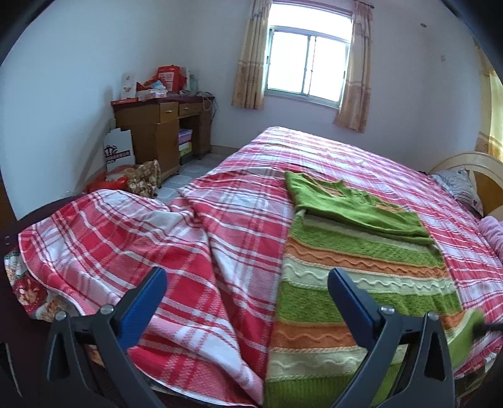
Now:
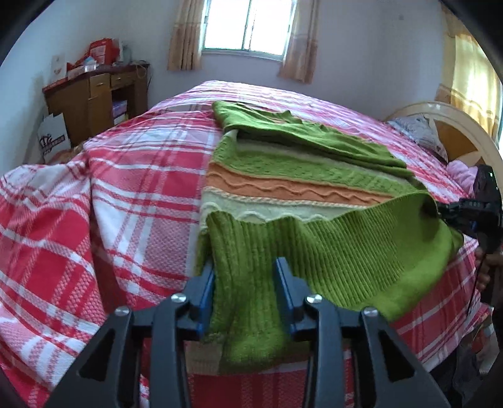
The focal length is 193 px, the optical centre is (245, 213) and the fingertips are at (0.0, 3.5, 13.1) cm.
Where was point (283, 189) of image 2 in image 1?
[329, 258]
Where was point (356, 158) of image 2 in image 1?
[386, 232]
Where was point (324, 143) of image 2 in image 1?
[363, 220]
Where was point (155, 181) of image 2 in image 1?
[252, 242]
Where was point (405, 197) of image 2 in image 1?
[417, 264]
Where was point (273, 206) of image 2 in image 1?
[322, 270]
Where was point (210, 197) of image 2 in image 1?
[288, 260]
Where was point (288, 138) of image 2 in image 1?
[338, 218]
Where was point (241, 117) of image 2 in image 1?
[307, 194]
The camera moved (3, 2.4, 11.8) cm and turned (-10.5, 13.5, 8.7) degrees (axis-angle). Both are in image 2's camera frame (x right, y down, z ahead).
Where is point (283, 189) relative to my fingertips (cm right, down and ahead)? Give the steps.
Same point in image 1: (329, 258)
Lens distortion: too large to triangulate
Depth: about 17.9 cm
Right of the camera = (x - centre x) * depth / focal length = (283 - 245) * 17.9 / 193 = 3.5 cm
Down from the camera = (y - centre y) * depth / focal length = (189 - 213) * 17.9 / 193 = -2.2 cm
Offset = (right, down, depth) - fingertips = (3.5, -2.2, 17.9) - (0.0, 3.5, 13.1) = (3.5, -5.7, 4.8) cm
Would the fingertips close on that exact spot? no
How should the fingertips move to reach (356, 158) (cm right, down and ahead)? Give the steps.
Same point in image 1: (386, 232)
Lens distortion: too large to triangulate
Depth: about 26.4 cm
Right of the camera: about 17.8 cm
Down from the camera: about -8.8 cm
Offset = (right, down, depth) - fingertips = (17.8, -8.8, 26.4) - (0.0, 3.5, 13.1) = (17.8, -12.3, 13.3) cm
Would the fingertips close on that exact spot? no
